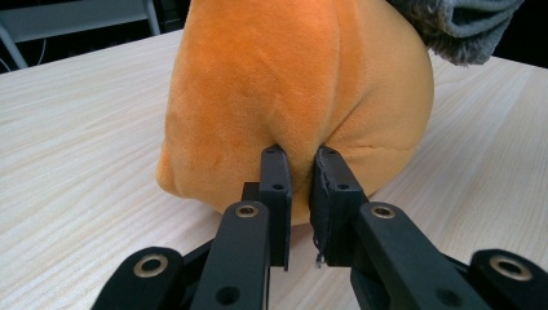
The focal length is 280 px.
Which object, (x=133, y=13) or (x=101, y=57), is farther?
(x=133, y=13)

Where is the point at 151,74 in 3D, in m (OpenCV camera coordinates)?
(-0.133, -0.088, 0.305)

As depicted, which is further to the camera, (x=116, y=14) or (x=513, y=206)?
(x=116, y=14)

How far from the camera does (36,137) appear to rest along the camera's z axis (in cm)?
21.6

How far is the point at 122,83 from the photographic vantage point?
0.944 feet

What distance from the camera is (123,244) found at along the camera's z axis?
5.80 inches

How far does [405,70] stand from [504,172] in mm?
134

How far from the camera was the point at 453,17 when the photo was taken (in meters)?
0.12

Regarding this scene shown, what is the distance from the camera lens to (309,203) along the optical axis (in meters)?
0.10

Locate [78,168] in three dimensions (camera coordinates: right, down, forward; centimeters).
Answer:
(-13.4, 0.9, 19.1)

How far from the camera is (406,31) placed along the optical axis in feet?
0.41

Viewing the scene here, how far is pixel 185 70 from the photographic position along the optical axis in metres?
0.11

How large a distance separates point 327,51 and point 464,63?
7.1cm

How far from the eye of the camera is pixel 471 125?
0.24 m

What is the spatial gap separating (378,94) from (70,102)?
270 millimetres

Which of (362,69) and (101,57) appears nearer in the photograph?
(362,69)

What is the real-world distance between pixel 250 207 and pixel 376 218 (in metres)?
0.03

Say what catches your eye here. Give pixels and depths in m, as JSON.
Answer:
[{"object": "orange plush", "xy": [291, 97], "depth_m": 0.111}]
